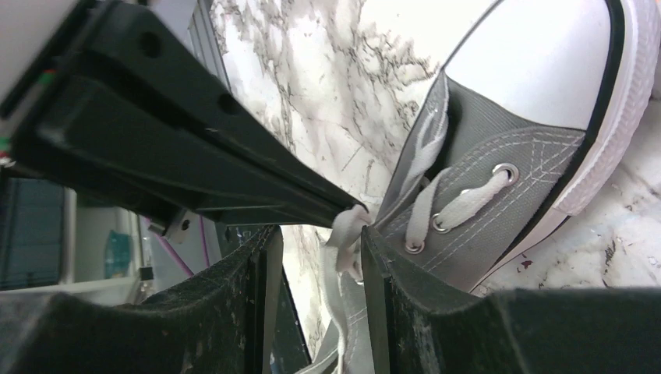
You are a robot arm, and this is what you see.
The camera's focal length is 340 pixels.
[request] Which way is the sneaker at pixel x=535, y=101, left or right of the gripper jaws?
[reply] Right.
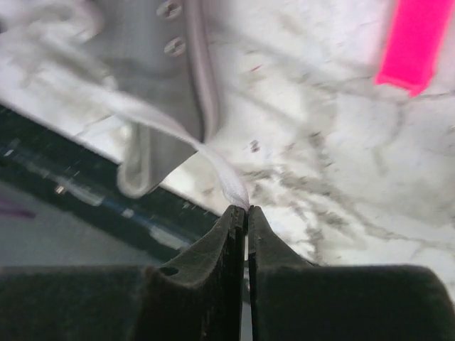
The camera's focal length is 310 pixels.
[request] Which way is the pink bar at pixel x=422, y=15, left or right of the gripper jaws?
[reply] Right.
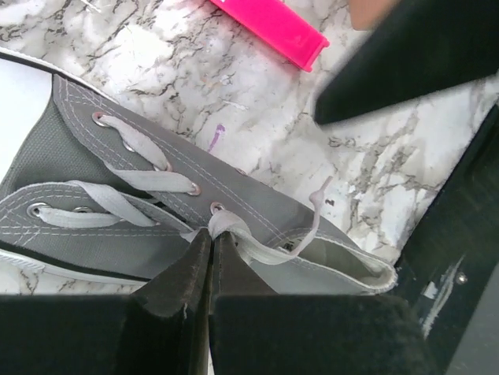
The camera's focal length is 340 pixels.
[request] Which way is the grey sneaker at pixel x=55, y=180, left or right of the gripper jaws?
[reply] Left.
